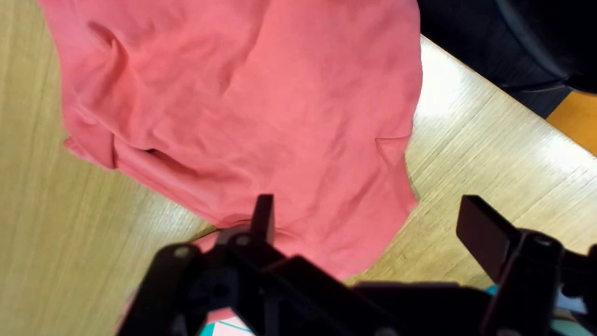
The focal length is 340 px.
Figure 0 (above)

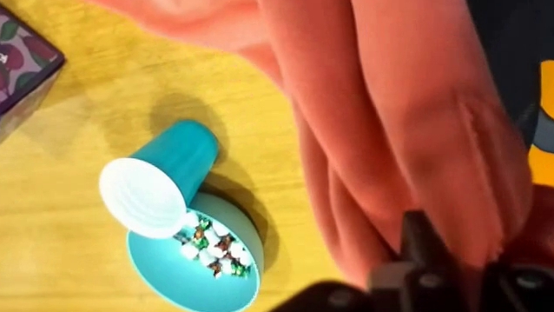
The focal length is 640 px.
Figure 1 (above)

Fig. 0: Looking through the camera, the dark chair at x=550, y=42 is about 26.9 inches away.
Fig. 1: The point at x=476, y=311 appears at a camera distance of 5.2 inches.
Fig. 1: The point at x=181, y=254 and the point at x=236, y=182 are 4.5 inches apart.
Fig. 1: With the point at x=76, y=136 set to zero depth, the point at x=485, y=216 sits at -24.0 inches.
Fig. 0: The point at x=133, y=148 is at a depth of 20.2 inches.
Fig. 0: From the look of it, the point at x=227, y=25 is 16.3 inches from the camera.
